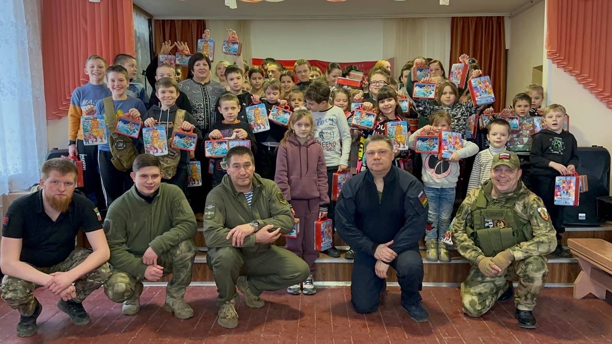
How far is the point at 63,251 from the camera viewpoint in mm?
2809

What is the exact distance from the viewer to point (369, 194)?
3.04 m

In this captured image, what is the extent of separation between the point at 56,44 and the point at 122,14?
670mm

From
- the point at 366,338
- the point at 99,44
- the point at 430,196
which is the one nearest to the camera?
the point at 366,338

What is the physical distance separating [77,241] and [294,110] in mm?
2150

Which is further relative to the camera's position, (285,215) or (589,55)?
(589,55)

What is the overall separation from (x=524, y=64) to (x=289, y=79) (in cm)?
525

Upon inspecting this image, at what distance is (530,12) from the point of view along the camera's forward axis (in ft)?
25.1

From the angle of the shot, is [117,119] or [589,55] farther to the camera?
[589,55]

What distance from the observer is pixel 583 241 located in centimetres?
338

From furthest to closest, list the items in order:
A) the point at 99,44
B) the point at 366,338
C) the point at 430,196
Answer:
the point at 99,44 → the point at 430,196 → the point at 366,338

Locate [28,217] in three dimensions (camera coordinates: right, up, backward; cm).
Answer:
(-166, -27, -269)

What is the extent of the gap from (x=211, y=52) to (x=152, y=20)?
14.8 ft

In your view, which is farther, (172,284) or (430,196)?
(430,196)

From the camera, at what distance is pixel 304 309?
3.07m

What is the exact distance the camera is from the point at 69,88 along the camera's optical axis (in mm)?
4250

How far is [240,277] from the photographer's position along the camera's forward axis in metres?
3.13

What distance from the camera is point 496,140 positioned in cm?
356

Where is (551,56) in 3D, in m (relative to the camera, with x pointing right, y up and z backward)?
(2.44, 1.15, -4.45)

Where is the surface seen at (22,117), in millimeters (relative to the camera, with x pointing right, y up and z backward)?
(-2523, 487, -3988)

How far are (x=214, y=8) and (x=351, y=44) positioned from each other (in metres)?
2.73

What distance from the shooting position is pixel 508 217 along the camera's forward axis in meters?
2.97

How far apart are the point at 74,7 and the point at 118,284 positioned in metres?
2.87
